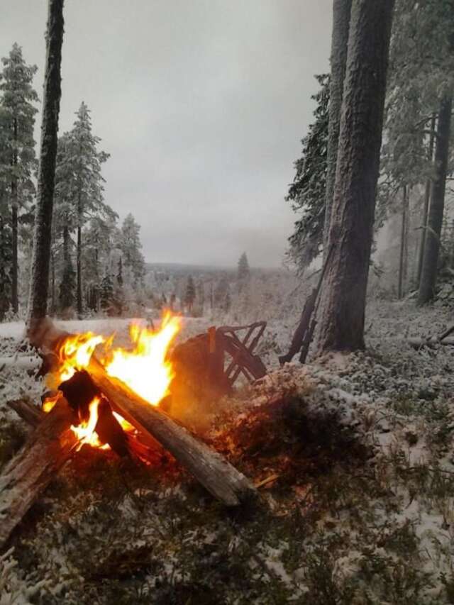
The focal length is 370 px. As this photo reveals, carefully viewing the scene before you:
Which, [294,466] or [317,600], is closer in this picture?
[317,600]

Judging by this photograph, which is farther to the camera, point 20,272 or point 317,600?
point 20,272

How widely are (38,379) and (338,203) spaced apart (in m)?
6.28

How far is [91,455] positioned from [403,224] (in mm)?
31964

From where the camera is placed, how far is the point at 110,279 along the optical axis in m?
34.4

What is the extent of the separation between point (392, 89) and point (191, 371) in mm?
13541

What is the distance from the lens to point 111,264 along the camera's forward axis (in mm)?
46812

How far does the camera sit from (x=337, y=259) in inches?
283

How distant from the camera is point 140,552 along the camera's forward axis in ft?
9.59

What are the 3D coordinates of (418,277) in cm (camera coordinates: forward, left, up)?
(2098, -1091, 142)

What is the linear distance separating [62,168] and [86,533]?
1080 inches

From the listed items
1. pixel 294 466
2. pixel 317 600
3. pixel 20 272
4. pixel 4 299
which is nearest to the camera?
pixel 317 600

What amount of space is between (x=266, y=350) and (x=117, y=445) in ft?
20.7

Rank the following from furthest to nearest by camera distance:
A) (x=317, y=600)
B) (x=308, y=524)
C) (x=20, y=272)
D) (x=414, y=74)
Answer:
1. (x=20, y=272)
2. (x=414, y=74)
3. (x=308, y=524)
4. (x=317, y=600)

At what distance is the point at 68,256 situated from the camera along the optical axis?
94.7 feet

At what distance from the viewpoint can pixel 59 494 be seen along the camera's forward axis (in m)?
3.57

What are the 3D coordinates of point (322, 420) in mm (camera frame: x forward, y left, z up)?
(4402, -1142, -1410)

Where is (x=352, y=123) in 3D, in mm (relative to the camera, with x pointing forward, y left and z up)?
(7070, -2407, 3437)

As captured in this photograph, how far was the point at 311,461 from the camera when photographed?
4.00 metres

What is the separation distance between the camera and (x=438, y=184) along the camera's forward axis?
1518cm

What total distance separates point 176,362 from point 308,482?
115 inches

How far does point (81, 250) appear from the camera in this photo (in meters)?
30.0

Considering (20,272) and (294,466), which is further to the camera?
(20,272)
